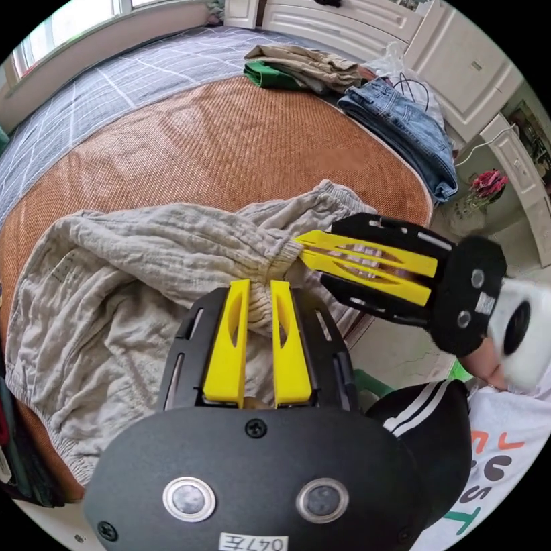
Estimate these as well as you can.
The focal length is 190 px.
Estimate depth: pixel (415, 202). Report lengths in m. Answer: 0.835 m
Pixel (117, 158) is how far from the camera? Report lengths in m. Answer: 0.578 m
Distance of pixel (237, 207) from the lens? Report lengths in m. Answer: 0.602 m
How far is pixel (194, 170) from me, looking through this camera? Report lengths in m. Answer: 0.621 m
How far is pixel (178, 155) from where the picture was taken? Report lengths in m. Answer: 0.631 m
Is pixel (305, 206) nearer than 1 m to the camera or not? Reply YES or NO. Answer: YES
